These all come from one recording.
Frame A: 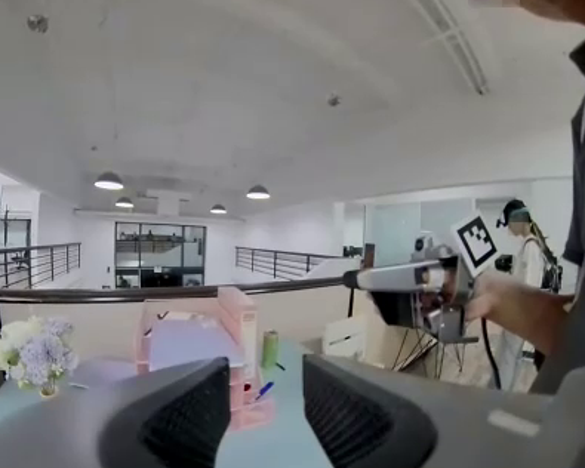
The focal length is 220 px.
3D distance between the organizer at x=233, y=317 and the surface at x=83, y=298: 0.59 meters
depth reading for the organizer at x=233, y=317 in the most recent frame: 0.56 meters
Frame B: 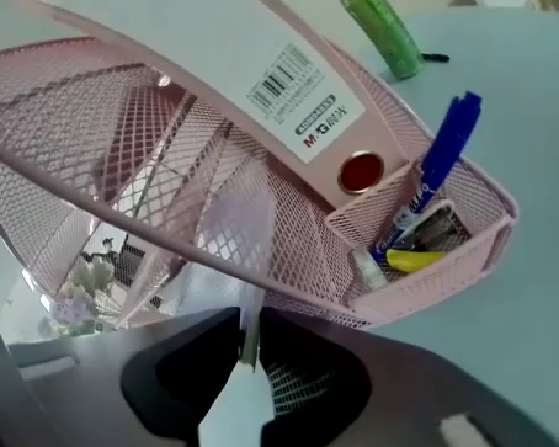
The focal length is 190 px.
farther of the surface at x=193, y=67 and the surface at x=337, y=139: the surface at x=337, y=139
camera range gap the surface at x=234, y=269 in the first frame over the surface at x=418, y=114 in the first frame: 4.11 meters
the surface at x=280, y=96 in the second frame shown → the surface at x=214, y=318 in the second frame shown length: 0.11 meters
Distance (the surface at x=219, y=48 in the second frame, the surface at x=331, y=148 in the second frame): 0.07 meters
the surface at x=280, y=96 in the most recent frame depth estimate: 0.07 meters
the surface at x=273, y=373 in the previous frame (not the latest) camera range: 0.72 meters
